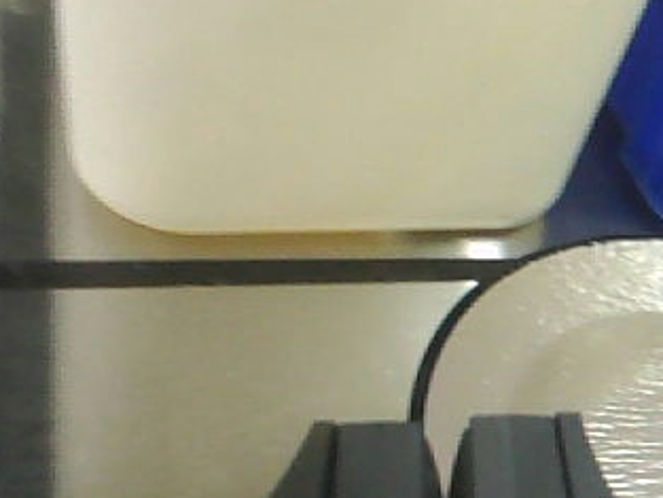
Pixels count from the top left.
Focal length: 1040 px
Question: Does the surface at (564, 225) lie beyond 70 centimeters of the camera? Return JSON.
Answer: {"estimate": false}

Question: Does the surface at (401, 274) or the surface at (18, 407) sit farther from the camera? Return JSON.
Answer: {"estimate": "surface at (401, 274)"}

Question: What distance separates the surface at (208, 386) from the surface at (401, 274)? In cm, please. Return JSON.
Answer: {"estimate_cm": 9.4}

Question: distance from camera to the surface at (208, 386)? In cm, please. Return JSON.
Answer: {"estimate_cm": 40.0}

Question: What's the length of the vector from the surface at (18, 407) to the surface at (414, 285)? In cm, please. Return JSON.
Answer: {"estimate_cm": 16.1}

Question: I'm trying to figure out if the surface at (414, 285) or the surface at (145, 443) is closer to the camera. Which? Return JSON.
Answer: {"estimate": "surface at (145, 443)"}

